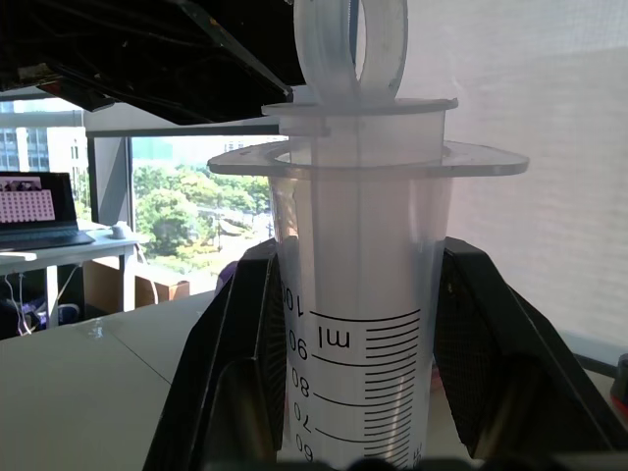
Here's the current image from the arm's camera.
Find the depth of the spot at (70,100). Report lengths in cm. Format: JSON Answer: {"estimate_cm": 12.2}
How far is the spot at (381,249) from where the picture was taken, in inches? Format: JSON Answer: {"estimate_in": 2.8}
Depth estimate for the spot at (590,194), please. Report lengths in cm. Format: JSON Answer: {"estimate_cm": 58.7}
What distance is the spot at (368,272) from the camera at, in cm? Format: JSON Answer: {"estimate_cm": 7.3}
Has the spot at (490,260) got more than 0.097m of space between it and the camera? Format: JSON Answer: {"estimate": false}
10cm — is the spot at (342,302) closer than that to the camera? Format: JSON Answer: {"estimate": true}
